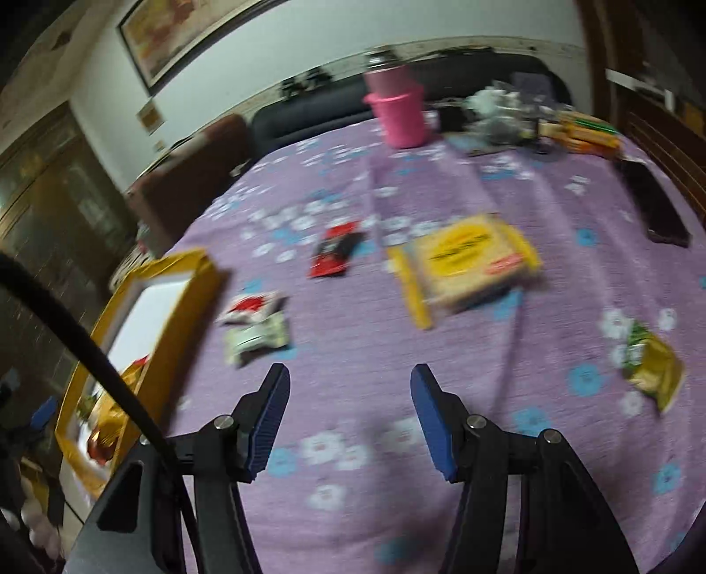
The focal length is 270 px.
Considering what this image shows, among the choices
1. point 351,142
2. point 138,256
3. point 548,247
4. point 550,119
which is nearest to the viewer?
point 548,247

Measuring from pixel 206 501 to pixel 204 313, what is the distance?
268 mm

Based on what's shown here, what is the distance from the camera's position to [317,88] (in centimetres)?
116.3

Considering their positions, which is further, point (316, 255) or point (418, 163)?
point (418, 163)

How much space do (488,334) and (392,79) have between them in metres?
0.369

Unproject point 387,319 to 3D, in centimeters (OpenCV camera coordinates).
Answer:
(2.7, 1.5, 19.8)

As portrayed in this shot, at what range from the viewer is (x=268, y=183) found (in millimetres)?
483

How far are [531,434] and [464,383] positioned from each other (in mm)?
54

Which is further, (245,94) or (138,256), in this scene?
(138,256)

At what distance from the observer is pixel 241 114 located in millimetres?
1462

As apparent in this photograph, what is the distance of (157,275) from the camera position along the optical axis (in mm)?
346

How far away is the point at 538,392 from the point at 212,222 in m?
0.510

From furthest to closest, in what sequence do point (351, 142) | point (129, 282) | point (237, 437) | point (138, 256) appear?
point (138, 256) > point (351, 142) > point (129, 282) > point (237, 437)

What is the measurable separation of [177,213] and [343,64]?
1229 millimetres

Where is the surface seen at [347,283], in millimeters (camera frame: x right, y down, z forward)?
(-2, -14, 234)

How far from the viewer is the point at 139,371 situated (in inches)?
8.56

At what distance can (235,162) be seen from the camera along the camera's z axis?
145.9 cm

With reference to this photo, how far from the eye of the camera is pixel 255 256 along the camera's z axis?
1.041ft

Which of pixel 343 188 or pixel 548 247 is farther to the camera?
pixel 343 188

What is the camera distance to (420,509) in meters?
0.109

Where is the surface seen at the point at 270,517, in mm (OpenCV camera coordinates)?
(-50, 138, 125)

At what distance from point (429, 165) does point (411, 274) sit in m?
0.213

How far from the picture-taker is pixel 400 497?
11.7cm
